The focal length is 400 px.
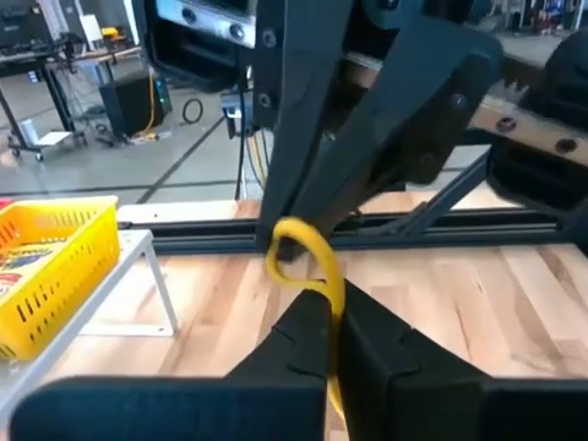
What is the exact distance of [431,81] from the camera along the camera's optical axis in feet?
0.356

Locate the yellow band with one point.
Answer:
(330, 292)

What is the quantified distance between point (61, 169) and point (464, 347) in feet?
12.893

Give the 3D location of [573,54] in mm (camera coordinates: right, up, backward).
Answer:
(81, 48, -115)

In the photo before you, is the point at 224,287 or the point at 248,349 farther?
the point at 224,287

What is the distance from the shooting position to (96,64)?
13.360 feet

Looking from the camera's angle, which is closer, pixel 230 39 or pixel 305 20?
pixel 305 20

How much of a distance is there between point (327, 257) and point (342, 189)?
20 mm

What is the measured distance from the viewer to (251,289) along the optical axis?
527mm

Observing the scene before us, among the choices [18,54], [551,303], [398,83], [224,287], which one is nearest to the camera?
[398,83]

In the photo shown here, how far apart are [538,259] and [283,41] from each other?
51.1 centimetres

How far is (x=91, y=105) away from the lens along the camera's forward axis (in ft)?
13.849

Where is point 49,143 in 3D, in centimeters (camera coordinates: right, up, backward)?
(-241.1, 75.6, -388.9)

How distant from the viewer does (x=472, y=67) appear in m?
0.109

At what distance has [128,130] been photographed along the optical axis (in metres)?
3.978

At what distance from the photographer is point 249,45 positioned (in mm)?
143

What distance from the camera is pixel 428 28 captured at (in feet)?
0.355

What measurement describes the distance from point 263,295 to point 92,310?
0.229m
